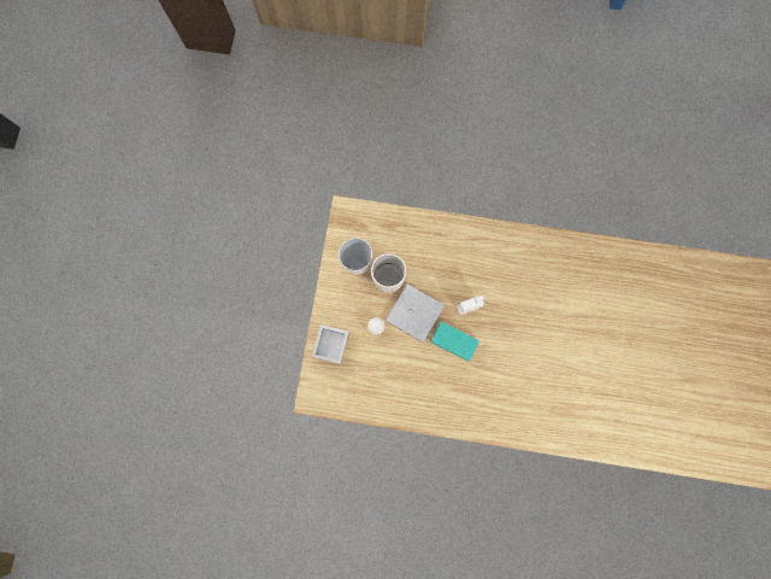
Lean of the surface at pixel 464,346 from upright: 90 deg
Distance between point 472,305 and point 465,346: 0.099 m
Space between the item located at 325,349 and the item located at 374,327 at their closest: 0.044 m
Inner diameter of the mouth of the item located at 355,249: 0.073 m
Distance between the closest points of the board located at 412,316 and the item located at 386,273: 0.011 m
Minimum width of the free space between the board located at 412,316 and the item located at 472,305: 0.029 m
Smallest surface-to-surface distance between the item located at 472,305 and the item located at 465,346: 0.037 m
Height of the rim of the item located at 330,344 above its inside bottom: 0.027 m
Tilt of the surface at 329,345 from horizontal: 0 deg
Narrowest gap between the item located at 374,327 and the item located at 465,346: 0.112 m
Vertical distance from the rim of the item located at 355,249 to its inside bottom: 0.099 m
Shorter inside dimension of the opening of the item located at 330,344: 0.054 m
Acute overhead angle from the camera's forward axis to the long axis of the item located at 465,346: 63 deg
